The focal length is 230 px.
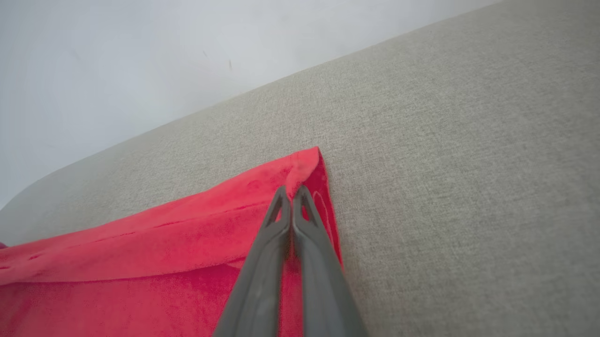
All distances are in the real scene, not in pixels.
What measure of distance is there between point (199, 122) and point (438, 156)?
0.937 ft

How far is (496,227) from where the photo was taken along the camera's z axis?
0.333 ft

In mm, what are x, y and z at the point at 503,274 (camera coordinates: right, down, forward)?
(83, 37, 91)

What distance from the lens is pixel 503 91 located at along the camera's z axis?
147 mm

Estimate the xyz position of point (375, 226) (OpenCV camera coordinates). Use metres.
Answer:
(0.040, 0.021, 0.122)

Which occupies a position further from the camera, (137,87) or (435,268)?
(137,87)

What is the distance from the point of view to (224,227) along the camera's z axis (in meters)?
0.146

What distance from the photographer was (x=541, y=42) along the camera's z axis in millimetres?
166

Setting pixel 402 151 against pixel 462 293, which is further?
pixel 402 151

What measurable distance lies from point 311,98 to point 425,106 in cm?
11.1

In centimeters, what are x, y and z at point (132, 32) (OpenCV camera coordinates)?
(-29.8, -27.3, 38.6)

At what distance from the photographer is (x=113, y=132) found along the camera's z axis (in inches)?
21.06

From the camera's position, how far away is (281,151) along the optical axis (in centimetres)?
19.1

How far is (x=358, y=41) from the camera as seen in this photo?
0.392 meters

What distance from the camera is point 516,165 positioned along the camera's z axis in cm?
11.4

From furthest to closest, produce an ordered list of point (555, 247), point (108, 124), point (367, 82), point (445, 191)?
point (108, 124), point (367, 82), point (445, 191), point (555, 247)

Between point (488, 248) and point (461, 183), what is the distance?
36mm

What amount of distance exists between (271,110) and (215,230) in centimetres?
15.2

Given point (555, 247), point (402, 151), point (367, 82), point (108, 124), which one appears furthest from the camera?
point (108, 124)

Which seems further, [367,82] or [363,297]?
[367,82]

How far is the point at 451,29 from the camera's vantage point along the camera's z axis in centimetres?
23.0

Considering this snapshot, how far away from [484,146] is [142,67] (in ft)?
1.810

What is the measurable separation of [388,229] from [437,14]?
424 mm
